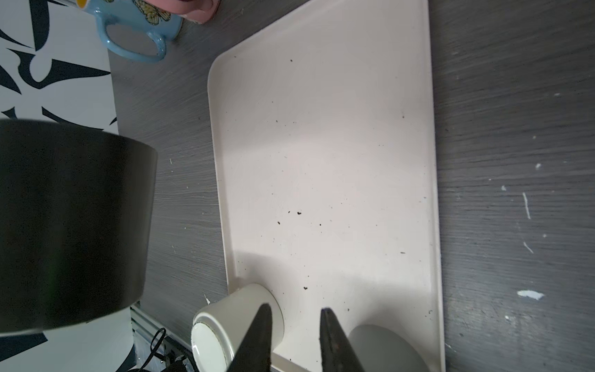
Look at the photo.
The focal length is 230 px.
In the real scene, the spot at pixel (398,239) and the spot at pixel (123,224) are separated by 20.4cm, point to point.
The spot at pixel (445,66) and the spot at pixel (433,118) are 3.6cm apart.
The spot at pixel (445,66) sits 17.6cm from the camera.
